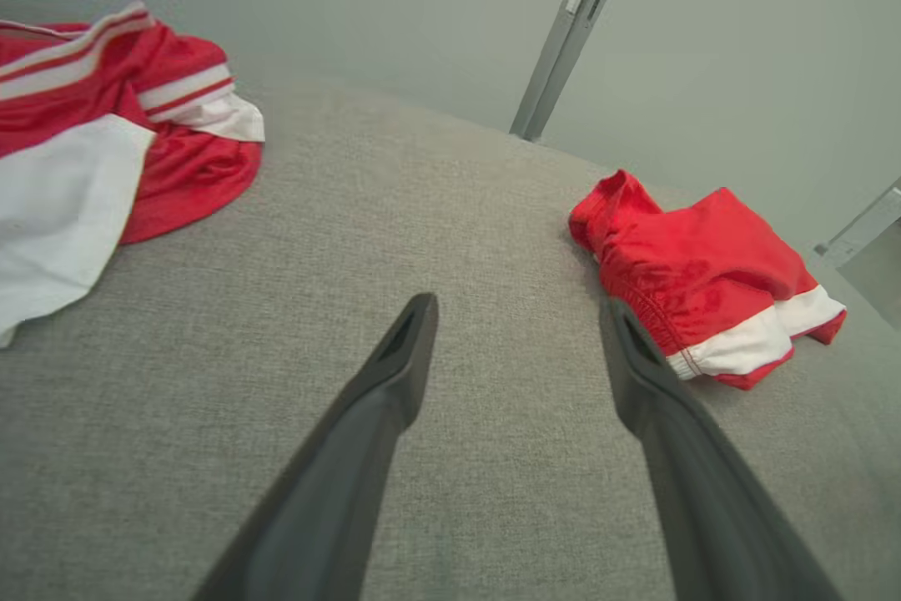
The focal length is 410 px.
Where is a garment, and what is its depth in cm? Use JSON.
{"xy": [698, 276], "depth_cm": 24.6}
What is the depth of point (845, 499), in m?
0.262
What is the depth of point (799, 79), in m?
0.775
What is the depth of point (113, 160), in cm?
17.3
